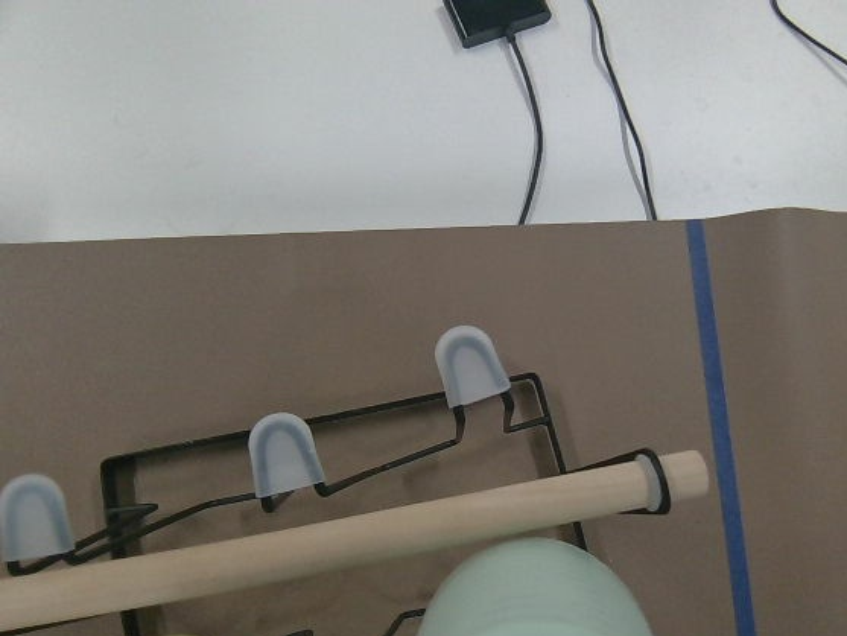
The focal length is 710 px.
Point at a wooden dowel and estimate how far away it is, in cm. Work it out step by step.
Pixel: (93, 589)
Endpoints: (321, 524), (330, 569)
Size in pixels = √((330 − 321)² + (569 − 524)²) = 46 px
Actual size ≈ 1.2 cm
Distance = focal length × actual size / size in pixels = 710 × 1.2 / 46 = 18.5 cm
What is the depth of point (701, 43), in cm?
55.7
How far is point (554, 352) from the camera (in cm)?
39.4
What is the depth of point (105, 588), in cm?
18.8
